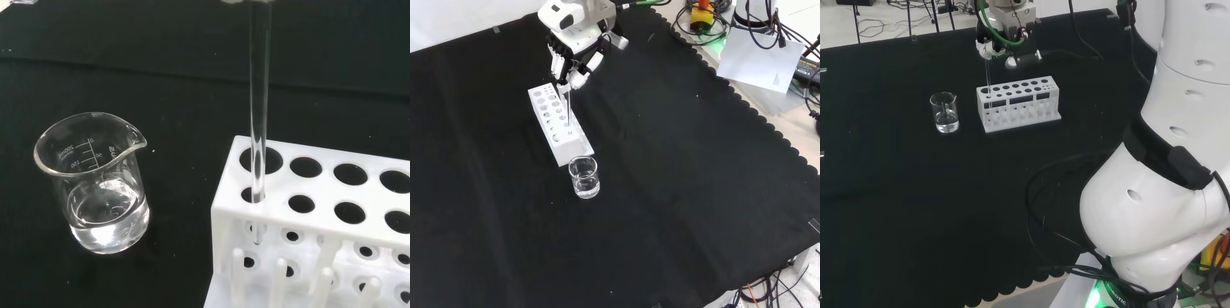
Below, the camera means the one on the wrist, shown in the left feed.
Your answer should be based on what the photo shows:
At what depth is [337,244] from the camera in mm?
236

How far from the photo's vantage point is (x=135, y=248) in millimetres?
327

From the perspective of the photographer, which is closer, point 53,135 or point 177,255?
point 53,135

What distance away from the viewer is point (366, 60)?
0.519 meters

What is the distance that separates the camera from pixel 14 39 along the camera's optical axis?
0.595 m

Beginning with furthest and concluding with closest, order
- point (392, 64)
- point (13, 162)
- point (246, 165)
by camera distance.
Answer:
1. point (392, 64)
2. point (13, 162)
3. point (246, 165)

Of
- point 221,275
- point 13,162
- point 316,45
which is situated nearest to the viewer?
point 221,275

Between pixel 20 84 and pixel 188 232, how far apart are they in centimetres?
32.1

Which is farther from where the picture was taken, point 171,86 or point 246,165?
point 171,86

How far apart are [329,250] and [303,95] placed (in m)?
0.268

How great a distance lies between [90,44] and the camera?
22.60 inches

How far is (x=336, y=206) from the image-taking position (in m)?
0.245

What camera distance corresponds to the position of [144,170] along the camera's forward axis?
390 mm

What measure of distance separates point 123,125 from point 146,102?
0.580 ft

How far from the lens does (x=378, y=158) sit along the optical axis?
0.881 feet

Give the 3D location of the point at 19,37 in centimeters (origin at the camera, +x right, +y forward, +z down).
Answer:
(-28.3, 59.8, -17.8)

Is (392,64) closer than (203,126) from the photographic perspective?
No

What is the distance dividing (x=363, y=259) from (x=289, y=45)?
13.37 inches

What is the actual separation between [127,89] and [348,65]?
28.6cm

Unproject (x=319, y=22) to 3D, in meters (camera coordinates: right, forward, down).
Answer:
(0.171, 0.599, -0.200)

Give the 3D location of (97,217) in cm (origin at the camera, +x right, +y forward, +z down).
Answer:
(-8.4, 30.0, 4.8)

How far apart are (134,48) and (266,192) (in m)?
0.386

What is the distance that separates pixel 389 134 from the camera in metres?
0.417
